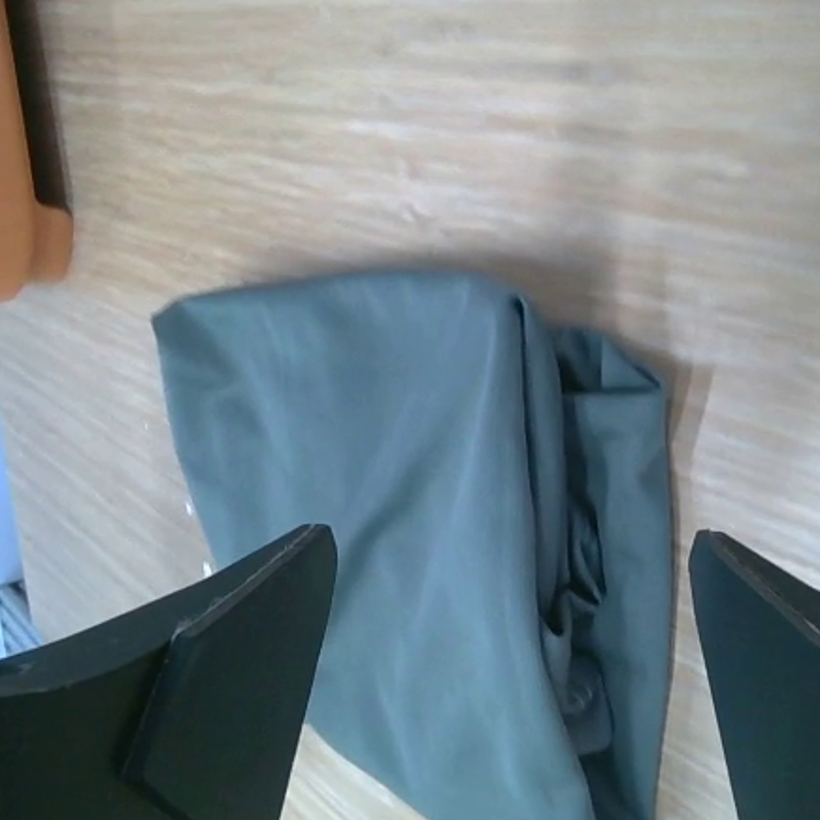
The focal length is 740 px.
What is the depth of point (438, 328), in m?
0.242
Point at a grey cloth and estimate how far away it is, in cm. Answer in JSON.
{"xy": [474, 447], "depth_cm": 22.7}
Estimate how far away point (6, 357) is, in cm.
58.4
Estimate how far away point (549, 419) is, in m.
0.215
